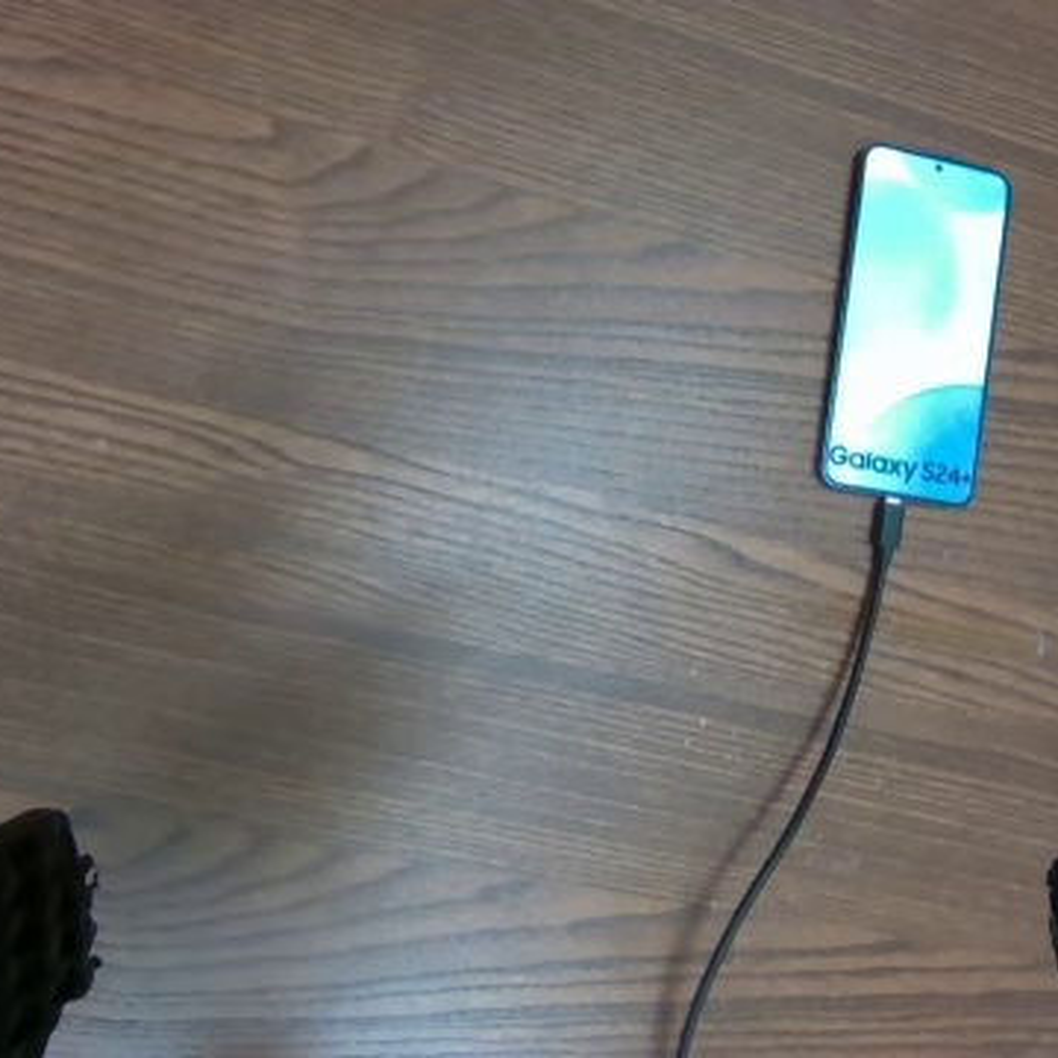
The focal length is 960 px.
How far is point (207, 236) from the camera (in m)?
0.38
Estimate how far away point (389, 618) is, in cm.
39.2
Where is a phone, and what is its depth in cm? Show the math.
Location: (915, 324)
Edge pixels: (892, 497), (938, 159)
Apparent size = √((938 − 892)² + (497 − 159)²) = 341 px
True size ≈ 15.6 cm
Depth = focal length × true size / apparent size = 960 × 15.6 / 341 = 43.9 cm
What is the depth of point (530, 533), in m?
0.40
